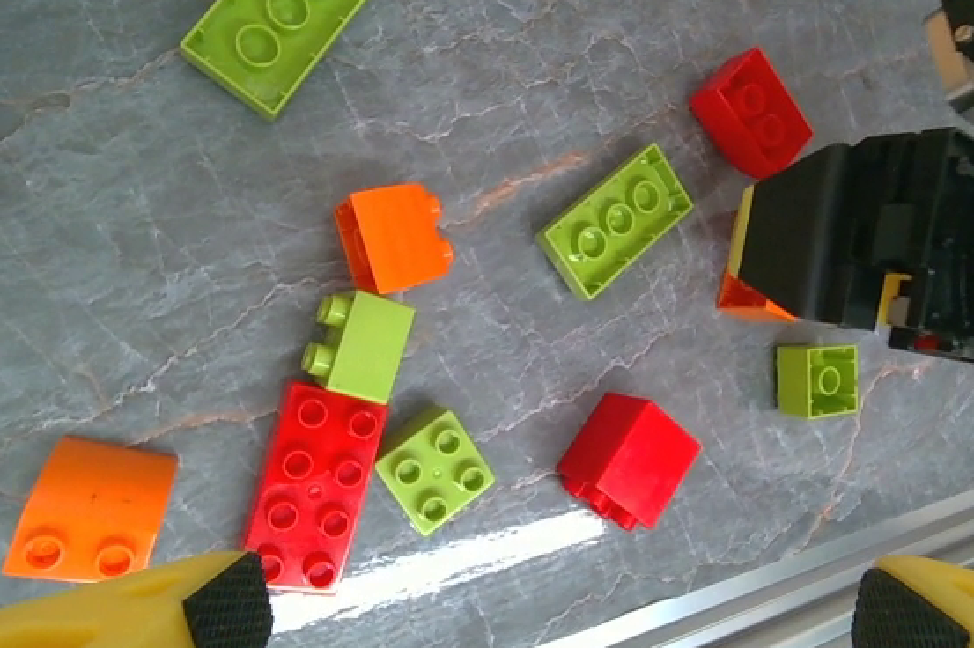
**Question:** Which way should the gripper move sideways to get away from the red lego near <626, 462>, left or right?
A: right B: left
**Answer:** B

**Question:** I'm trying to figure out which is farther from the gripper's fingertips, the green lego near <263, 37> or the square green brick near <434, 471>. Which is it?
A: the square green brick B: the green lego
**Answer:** B

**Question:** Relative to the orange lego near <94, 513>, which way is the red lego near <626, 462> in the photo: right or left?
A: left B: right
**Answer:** B

